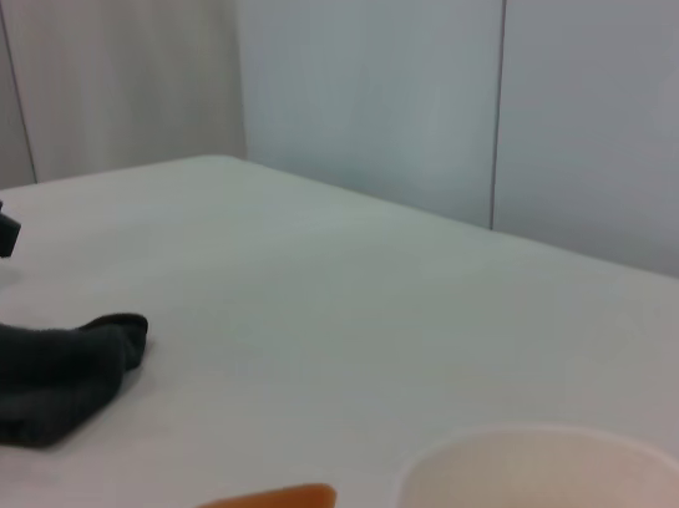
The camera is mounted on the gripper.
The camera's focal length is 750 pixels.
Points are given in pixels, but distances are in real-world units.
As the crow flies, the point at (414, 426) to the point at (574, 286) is 200 mm.
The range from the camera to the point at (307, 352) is 414 mm.
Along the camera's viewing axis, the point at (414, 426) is 340 mm out.
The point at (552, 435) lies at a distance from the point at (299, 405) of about 118 mm.
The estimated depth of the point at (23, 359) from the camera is 364 mm.
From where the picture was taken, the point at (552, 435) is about 316 mm away.
